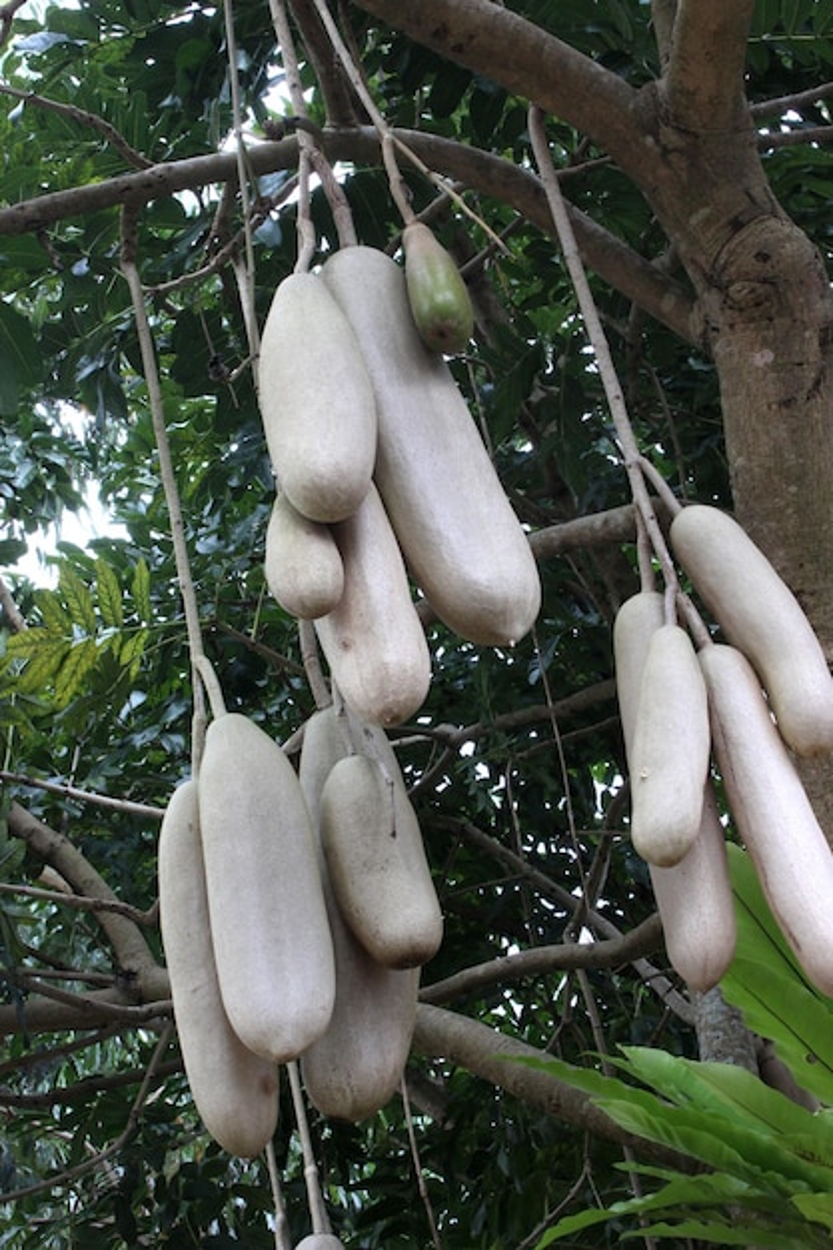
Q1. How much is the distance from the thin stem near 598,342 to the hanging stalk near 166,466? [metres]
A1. 0.54 m

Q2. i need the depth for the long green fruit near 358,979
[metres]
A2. 2.49 m

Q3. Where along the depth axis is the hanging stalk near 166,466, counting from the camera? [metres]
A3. 2.88 m

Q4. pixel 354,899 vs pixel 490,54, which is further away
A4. pixel 490,54

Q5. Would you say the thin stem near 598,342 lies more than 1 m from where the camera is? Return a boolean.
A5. true

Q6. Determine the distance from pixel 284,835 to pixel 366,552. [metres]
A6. 0.31 m

